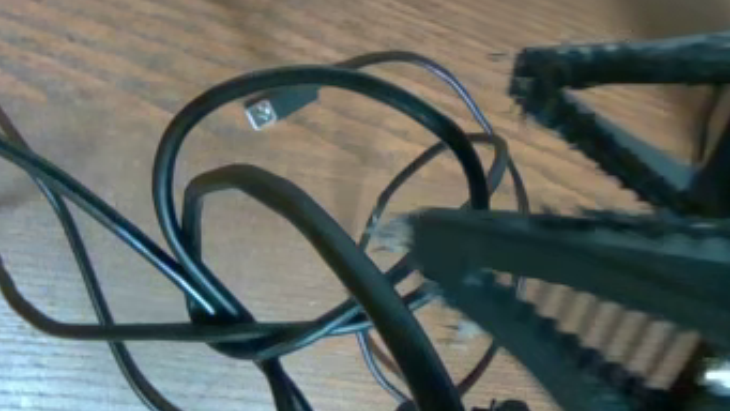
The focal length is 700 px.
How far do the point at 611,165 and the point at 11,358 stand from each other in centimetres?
30.2

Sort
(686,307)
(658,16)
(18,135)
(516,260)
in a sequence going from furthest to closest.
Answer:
(658,16) > (18,135) > (516,260) > (686,307)

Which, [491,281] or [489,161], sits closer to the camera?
[491,281]

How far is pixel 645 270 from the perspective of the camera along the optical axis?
109mm

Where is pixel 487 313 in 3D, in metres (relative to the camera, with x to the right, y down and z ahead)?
(0.025, 0.022, 0.139)

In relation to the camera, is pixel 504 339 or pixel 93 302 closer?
pixel 504 339

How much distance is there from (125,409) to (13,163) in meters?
0.13

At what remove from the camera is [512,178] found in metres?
0.44

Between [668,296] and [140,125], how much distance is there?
31.7 cm

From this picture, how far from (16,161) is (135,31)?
0.09m

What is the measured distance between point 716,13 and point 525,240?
46.8 centimetres

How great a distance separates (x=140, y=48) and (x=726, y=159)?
0.968ft

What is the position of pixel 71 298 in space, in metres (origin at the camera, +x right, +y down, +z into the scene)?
(-0.143, 0.046, 0.367)

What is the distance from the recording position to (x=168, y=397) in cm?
38.3

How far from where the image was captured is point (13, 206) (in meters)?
0.36

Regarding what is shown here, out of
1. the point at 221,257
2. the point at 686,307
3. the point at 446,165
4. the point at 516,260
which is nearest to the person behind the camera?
the point at 686,307

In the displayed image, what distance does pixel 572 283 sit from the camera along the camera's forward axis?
0.393ft

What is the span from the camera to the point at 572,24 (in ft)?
1.49

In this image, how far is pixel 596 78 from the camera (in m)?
0.18

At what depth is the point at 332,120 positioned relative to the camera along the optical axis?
0.41 m

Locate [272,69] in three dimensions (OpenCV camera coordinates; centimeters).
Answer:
(-4.9, -7.5, 39.3)

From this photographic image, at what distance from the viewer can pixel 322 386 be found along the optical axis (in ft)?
1.34

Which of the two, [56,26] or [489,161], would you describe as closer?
[56,26]
